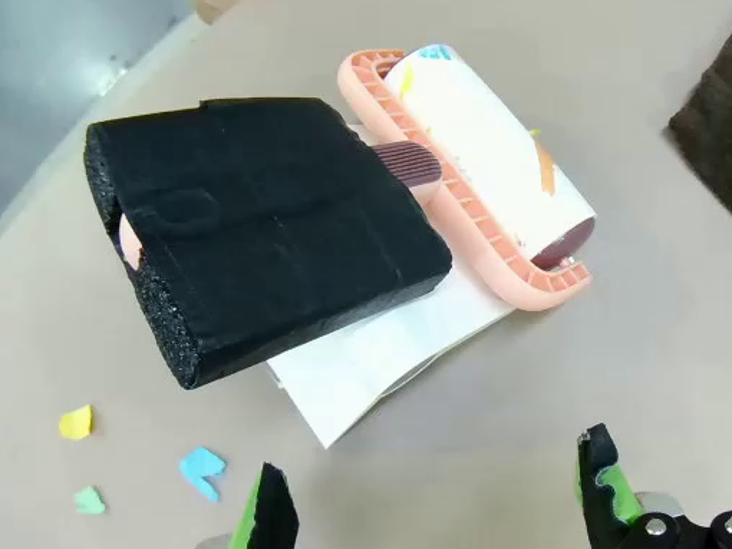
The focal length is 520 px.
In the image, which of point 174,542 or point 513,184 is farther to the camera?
point 174,542

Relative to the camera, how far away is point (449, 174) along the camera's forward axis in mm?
192

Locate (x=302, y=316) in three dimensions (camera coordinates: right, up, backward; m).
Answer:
(-0.015, -0.010, -0.123)

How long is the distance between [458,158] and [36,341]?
11.18 inches

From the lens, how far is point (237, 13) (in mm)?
311

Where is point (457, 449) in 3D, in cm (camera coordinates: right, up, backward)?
(4.2, -8.1, -22.9)

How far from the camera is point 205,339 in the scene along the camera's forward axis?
0.355ft

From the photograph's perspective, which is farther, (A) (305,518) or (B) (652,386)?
(A) (305,518)

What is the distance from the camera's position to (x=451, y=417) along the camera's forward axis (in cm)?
23.2

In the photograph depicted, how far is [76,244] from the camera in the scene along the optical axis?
30.0cm

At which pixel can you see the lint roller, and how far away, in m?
[495, 171], 0.192 m

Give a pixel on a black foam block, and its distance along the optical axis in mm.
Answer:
[267, 241], 128 mm

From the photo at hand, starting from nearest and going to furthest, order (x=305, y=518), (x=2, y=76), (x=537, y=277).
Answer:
(x=537, y=277) < (x=305, y=518) < (x=2, y=76)

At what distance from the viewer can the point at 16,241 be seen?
1.034ft

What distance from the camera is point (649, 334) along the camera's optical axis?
21.9 cm

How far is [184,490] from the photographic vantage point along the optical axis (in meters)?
0.252

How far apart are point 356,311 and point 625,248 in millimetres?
158

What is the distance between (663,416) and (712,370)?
0.034m

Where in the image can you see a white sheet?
[368,366]

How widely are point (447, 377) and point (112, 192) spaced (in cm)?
17.0
